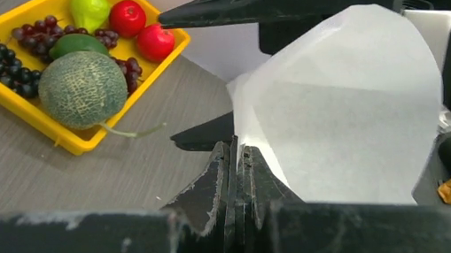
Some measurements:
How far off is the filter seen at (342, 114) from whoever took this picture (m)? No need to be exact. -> 0.18
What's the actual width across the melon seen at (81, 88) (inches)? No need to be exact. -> 5
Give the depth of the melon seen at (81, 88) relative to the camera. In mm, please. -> 470
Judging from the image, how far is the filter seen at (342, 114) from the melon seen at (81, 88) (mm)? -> 403
